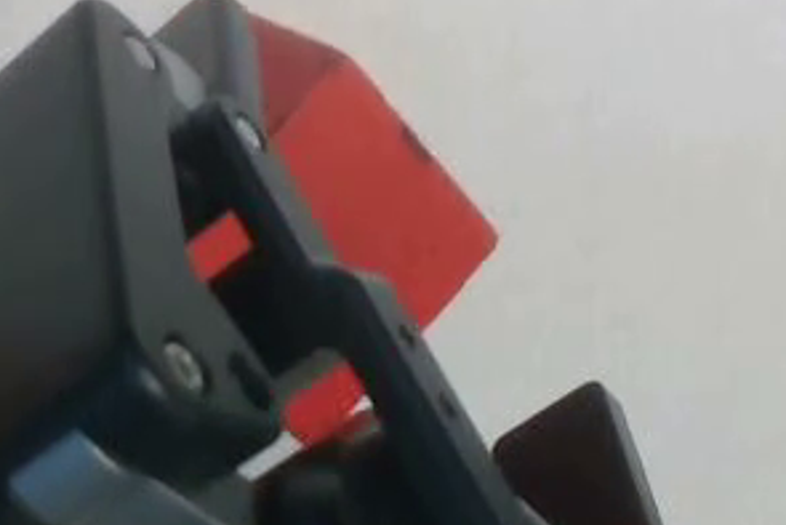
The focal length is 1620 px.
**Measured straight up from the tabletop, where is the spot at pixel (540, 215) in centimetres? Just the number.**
0.0

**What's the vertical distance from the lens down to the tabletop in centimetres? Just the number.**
26.6

